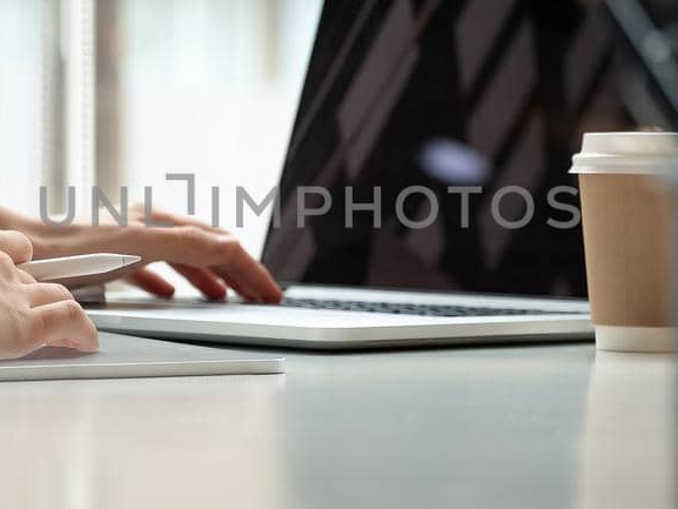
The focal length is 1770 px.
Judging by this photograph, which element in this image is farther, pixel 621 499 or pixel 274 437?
pixel 274 437

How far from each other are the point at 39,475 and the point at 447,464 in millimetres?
137

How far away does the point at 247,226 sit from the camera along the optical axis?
2234 mm

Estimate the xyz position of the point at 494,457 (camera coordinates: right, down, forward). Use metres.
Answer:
(0.05, 0.07, 0.62)

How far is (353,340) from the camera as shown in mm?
1040

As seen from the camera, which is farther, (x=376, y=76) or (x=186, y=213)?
(x=186, y=213)

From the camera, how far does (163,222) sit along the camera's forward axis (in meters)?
1.45

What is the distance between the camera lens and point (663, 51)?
1.08 ft

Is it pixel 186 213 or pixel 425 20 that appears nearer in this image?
pixel 425 20

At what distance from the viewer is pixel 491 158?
1.41 metres

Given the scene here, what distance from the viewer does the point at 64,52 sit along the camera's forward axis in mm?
2225

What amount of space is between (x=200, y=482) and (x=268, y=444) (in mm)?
90

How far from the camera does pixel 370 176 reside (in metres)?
1.49

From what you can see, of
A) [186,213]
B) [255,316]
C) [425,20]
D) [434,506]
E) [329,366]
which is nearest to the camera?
[434,506]

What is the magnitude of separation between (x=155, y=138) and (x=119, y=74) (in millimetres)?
92

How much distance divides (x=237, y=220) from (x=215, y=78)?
7.2 inches

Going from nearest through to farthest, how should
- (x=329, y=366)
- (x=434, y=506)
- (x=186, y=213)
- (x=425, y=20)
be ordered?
(x=434, y=506) → (x=329, y=366) → (x=425, y=20) → (x=186, y=213)

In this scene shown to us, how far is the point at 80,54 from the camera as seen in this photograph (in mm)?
2228

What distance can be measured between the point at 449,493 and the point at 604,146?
1.71 ft

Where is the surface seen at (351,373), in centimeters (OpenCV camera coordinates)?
(1, 6, 93)

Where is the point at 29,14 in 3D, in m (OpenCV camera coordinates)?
(-0.39, -0.30, 2.21)

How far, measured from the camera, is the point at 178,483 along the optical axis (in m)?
0.58

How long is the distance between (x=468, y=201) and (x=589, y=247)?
0.37 meters
